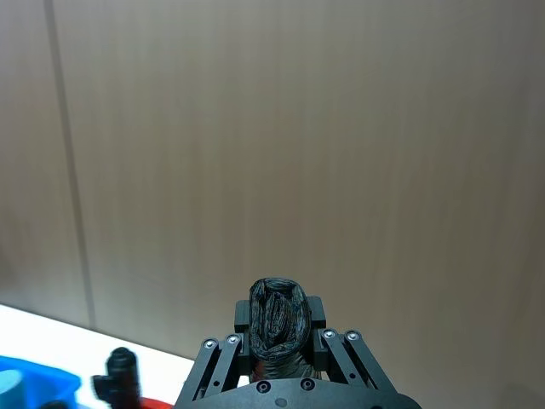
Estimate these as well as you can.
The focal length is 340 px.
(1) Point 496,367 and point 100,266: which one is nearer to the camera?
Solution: point 496,367
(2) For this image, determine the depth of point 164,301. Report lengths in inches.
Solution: 24.3 in
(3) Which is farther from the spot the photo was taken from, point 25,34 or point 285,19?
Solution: point 25,34
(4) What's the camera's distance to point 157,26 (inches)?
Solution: 19.4 in
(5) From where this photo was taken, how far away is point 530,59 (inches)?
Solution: 14.1 in
